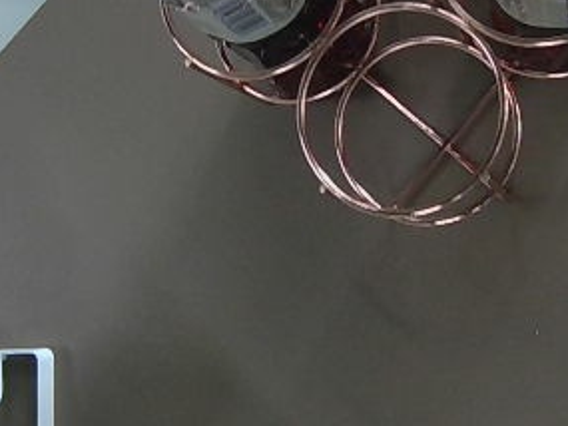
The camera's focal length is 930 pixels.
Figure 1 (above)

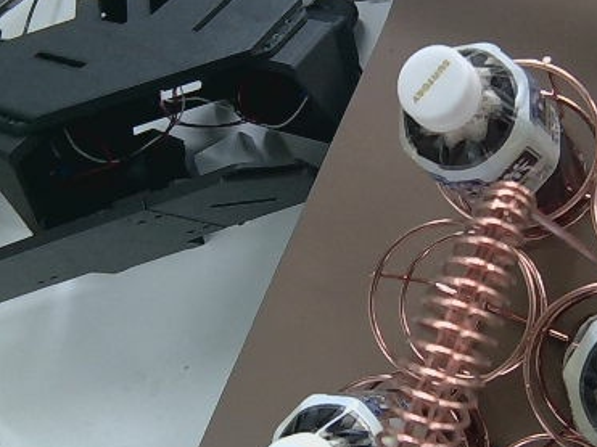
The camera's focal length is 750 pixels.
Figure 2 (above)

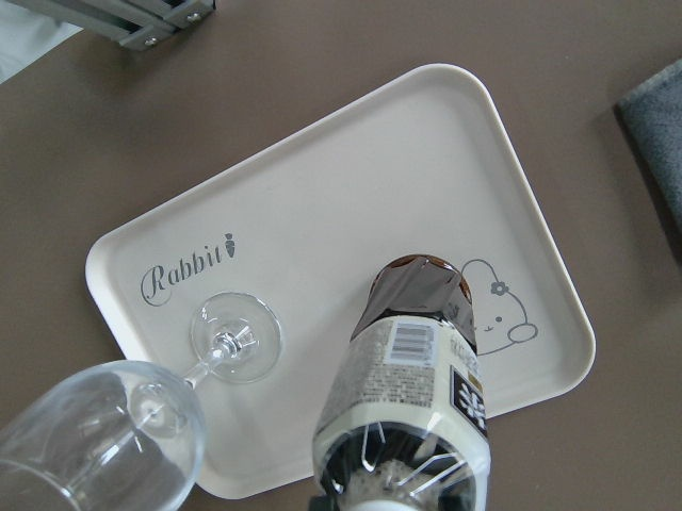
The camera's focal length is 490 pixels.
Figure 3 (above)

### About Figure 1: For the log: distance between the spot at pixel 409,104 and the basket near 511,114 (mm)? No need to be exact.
About 54 mm.

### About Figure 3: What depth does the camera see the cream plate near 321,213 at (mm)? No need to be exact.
That's 328 mm.

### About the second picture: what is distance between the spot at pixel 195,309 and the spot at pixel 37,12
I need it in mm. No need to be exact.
approx 355 mm

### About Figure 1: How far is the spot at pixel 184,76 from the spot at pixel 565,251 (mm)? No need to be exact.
It comes to 229 mm.

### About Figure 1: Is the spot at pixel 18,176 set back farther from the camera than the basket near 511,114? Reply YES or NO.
YES

